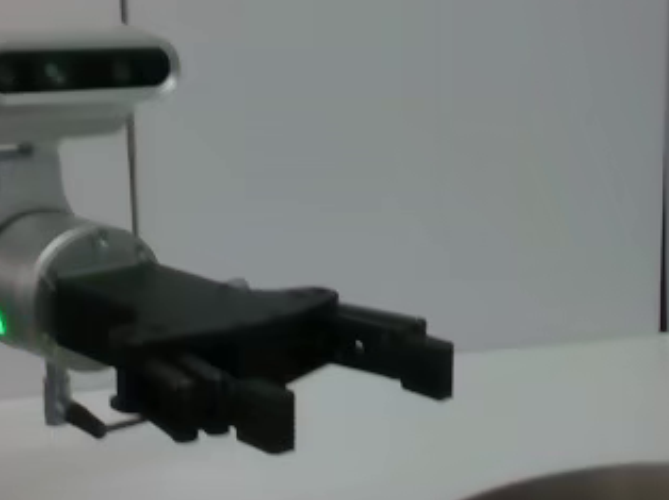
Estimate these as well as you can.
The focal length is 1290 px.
1. Can you tell me which is farther away, pixel [544, 215] or pixel [305, 454]?
The farther one is pixel [544, 215].
2. What's the z-distance of pixel [657, 373] from the camera, in metres?
It's 0.910 m away.
3. Please report the distance between the lens and pixel [280, 422]. Use metres.
Estimated at 0.420 m.
4. Guess how far pixel [376, 154] is from the lens. Use metres.
That's 0.929 m.
5. Distance, pixel [544, 215] to pixel [305, 454], in metres?
I get 0.320 m.
6. depth from camera for pixel [655, 392]
Use metres.
0.868 m from the camera.
7. If you measured straight from pixel [655, 392] to pixel [610, 9] with a ruler, what would you get, in metres?
I'd say 0.293 m.
8. how far between pixel [376, 154] and pixel [657, 373]
Use metres.
approx 0.255 m
